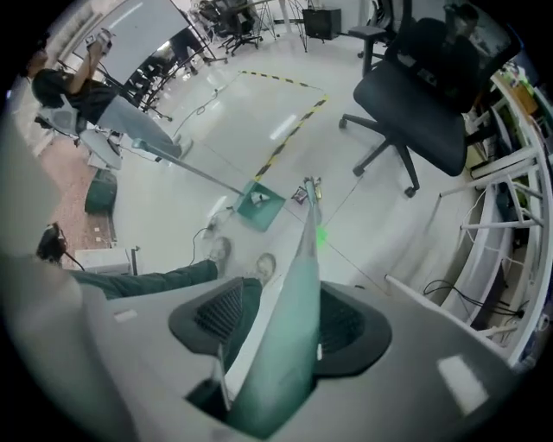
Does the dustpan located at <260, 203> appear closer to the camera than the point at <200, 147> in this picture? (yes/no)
yes

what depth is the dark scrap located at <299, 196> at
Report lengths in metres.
0.765 metres

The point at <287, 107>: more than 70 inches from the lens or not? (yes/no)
no

